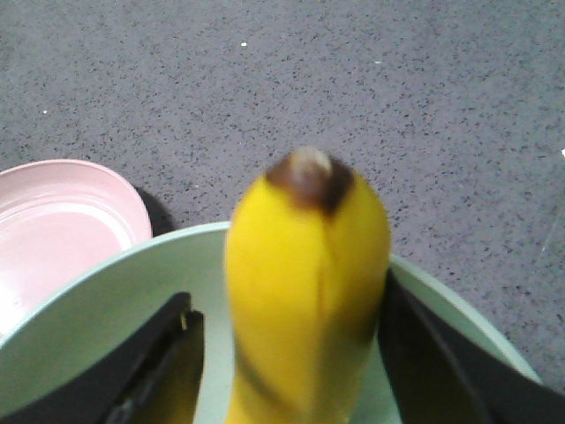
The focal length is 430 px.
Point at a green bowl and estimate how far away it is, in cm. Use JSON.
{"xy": [97, 311], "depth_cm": 17.0}
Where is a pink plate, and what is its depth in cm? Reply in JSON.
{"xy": [71, 214], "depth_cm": 31.1}
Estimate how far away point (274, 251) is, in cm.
8.8
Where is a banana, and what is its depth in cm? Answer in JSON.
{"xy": [309, 238], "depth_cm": 8.7}
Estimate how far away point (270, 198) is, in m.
0.091
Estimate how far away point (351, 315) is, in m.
0.096
